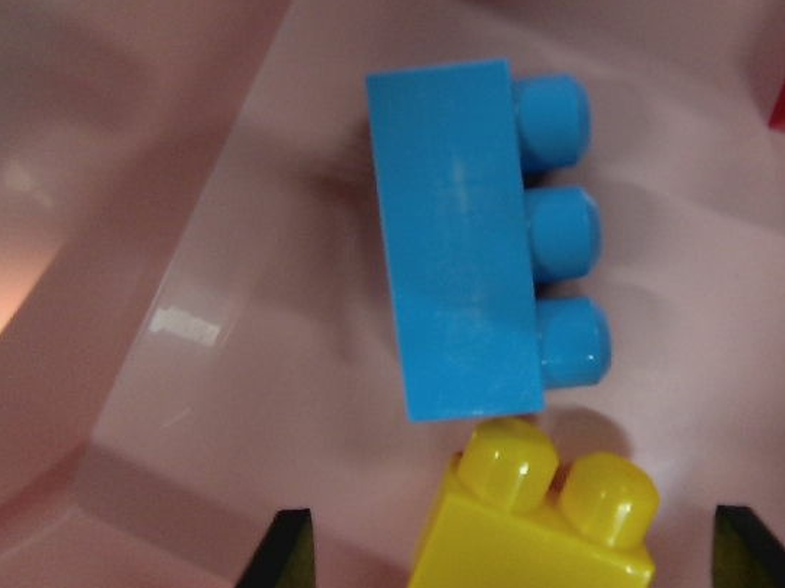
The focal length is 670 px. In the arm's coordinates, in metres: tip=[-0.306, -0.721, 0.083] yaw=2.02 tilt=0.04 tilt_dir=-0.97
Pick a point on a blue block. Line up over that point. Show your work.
Blue block: at (471, 238)
Where the gripper would land: (510, 445)
Offset right in the picture ≈ -0.011 m
Offset up in the picture ≈ 0.065 m
Picture right, in the arm's axes = (cos(yaw), sin(yaw)) = (cos(2.02), sin(2.02)) = (-0.434, 0.901)
Picture up, in the arm's axes = (-sin(yaw), cos(yaw)) = (-0.901, -0.434)
Move = offset right · picture right + offset up · picture up = -0.011 · (-0.434, 0.901) + 0.065 · (-0.901, -0.434) = (-0.054, -0.038) m
New position = tip + move = (-0.306, -0.721) + (-0.054, -0.038) = (-0.360, -0.759) m
Distance to move = √((-0.054)² + (-0.038)²) = 0.066 m
Lined up before the move (within 0.02 m)? 0.066 ≥ 0.02, so no
